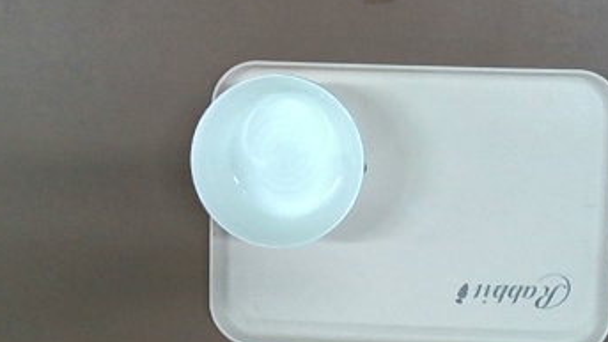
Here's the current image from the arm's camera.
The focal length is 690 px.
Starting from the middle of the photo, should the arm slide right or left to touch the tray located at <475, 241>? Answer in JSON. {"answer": "right"}
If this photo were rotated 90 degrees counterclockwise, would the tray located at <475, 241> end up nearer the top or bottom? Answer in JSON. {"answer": "top"}
